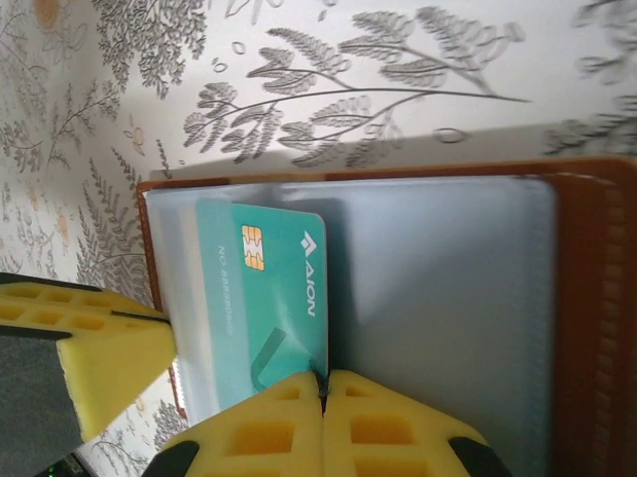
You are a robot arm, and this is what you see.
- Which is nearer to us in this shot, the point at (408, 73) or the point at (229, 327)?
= point at (408, 73)
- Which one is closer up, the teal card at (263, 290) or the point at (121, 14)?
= teal card at (263, 290)
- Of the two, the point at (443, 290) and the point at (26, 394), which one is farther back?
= point at (26, 394)
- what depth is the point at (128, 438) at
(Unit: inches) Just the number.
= 9.4
